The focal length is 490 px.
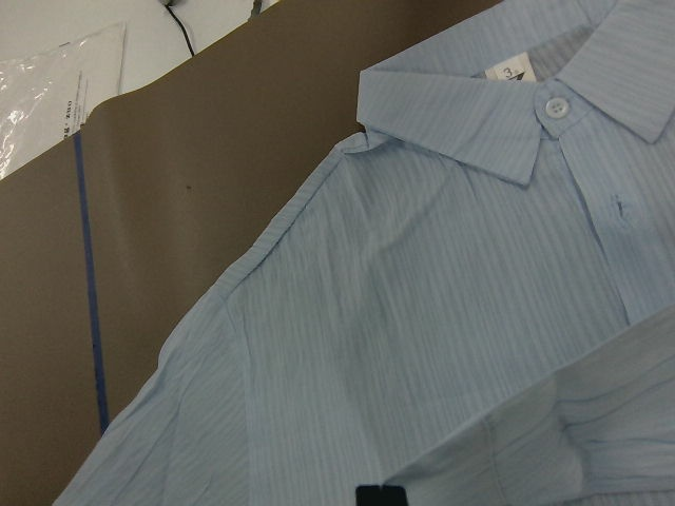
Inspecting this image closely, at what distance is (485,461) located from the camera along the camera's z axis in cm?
20.4

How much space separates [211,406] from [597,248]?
268 mm

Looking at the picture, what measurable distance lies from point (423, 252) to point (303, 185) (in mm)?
103

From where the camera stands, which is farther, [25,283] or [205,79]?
[25,283]

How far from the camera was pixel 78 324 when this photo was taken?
424 millimetres

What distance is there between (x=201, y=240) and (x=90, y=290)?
0.417 feet

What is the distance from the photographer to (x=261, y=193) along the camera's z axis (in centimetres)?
36.4

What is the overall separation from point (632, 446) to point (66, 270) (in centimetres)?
44.8

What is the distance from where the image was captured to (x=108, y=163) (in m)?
0.444

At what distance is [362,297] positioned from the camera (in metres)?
0.311

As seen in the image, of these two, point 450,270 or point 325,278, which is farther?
point 325,278

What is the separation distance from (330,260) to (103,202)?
0.239 m

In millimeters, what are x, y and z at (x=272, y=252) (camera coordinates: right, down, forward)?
(-47, 1, 349)

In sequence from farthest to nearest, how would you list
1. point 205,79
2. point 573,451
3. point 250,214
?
point 205,79
point 250,214
point 573,451

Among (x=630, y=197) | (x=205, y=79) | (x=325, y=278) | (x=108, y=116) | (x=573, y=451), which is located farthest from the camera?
(x=108, y=116)

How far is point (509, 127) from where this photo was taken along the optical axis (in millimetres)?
290

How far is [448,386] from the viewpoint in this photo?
277mm

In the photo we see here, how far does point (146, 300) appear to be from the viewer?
15.53 inches

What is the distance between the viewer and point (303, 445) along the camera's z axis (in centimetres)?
31.0

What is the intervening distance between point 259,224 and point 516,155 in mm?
182

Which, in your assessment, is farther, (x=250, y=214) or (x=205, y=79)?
(x=205, y=79)

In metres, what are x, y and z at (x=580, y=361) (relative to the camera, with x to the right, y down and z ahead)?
(0.107, 0.049, 0.217)

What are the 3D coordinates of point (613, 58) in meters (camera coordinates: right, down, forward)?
(0.153, -0.108, 0.271)
